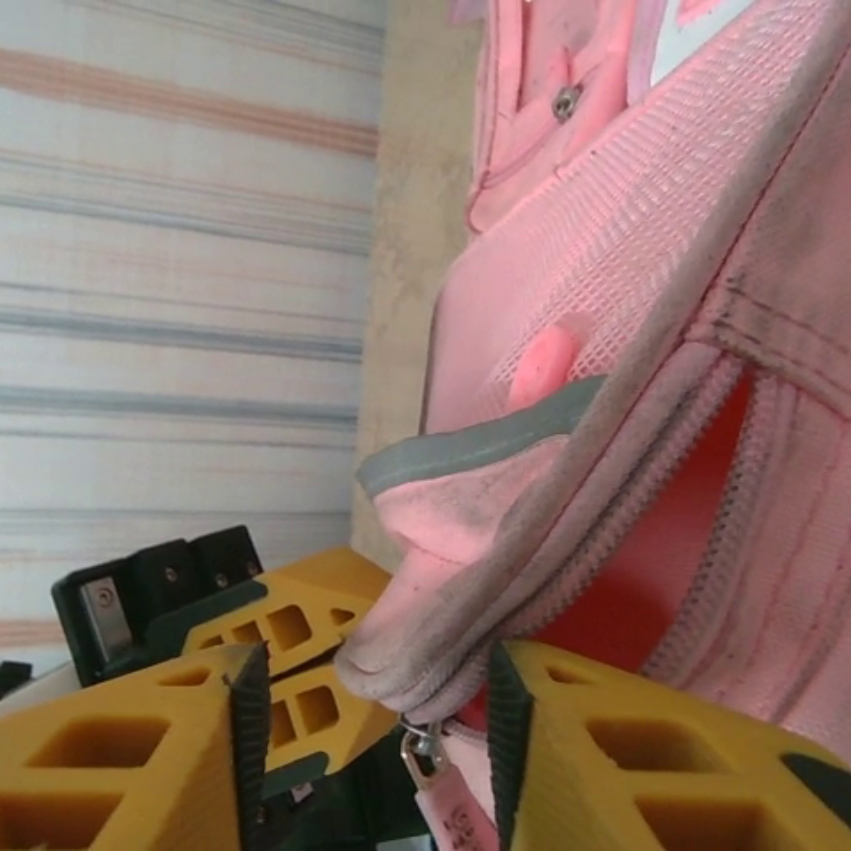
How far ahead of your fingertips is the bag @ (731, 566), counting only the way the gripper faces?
1.7 cm
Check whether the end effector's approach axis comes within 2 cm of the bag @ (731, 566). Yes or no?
No
